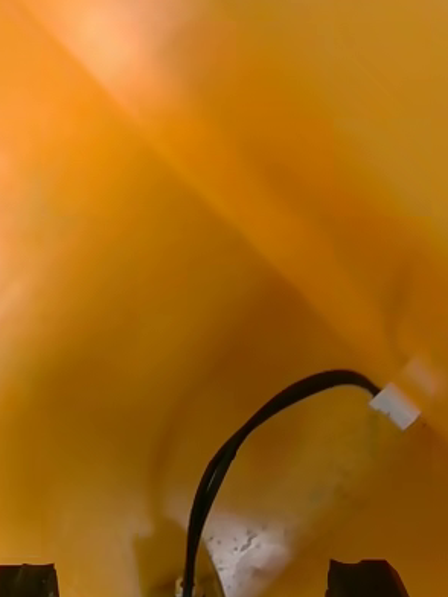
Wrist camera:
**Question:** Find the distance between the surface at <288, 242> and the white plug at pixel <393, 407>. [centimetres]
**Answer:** ~4.2 cm

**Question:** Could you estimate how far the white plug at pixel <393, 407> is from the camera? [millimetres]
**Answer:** ~126 mm

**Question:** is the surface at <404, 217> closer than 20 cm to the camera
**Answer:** yes

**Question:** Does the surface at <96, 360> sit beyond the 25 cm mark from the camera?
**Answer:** no

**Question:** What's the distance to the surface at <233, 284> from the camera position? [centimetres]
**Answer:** ~11.3 cm

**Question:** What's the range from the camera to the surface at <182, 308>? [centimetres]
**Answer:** ~11.2 cm

